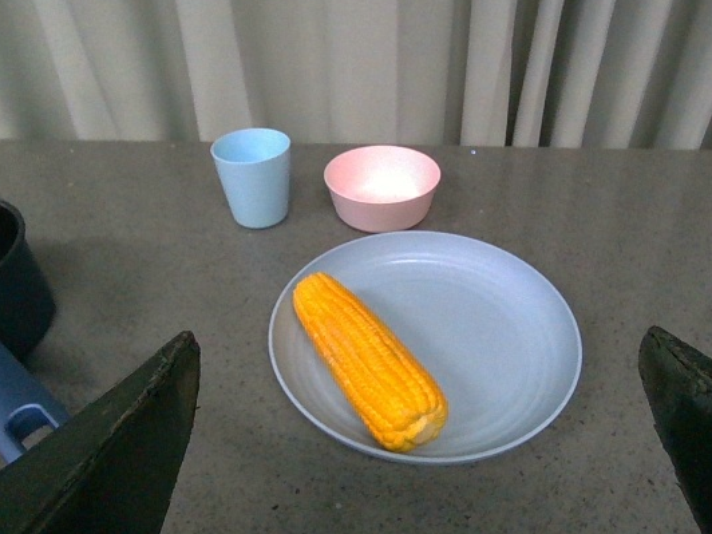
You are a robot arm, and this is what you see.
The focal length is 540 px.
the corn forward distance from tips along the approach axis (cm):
14.9
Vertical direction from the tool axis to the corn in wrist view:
down
